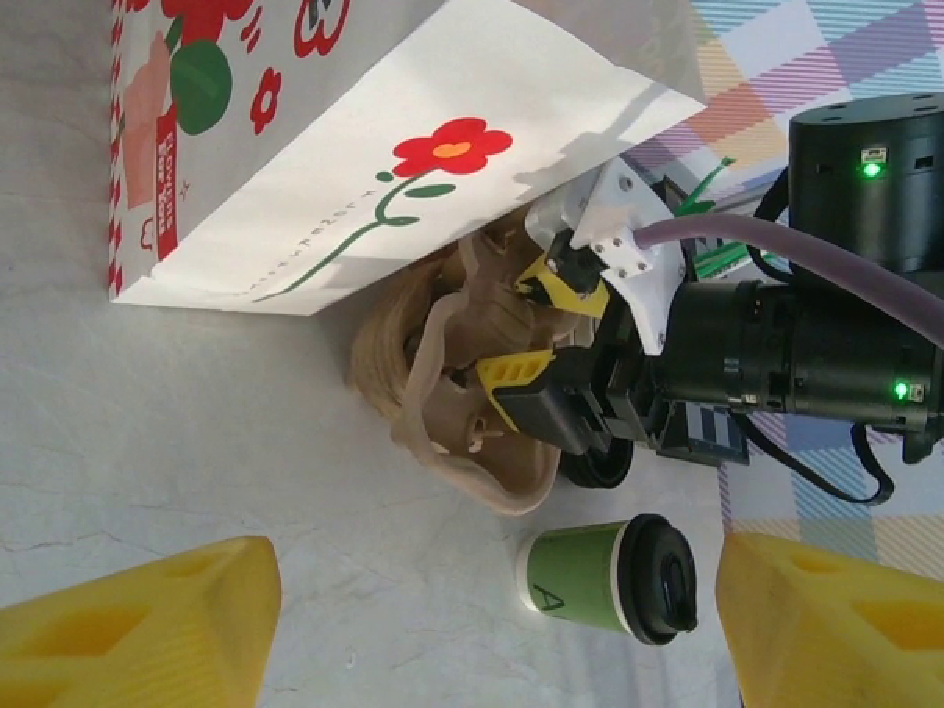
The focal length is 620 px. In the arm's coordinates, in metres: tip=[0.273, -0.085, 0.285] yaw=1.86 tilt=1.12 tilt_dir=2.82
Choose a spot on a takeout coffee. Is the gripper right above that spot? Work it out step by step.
Takeout coffee: at (600, 579)
Spot straight below the gripper: (6, 576)
Gap right in the picture ≈ 0.321 m
Gap up in the picture ≈ -0.003 m
Picture right, in the arm's axes = (cos(yaw), sin(yaw)) = (cos(1.86), sin(1.86)) = (-0.285, 0.958)
Picture up, in the arm's axes = (-sin(yaw), cos(yaw)) = (-0.958, -0.285)
Move = gap right × picture right + gap up × picture up = 0.321 × (-0.285, 0.958) + (-0.003) × (-0.958, -0.285) = (-0.089, 0.308) m
Target = tip + move = (0.273, -0.085) + (-0.089, 0.308) = (0.184, 0.223) m
Distance to move = √((-0.089)² + 0.308²) = 0.321 m
Lined up (within 0.02 m)? 0.321 ≥ 0.02, so no
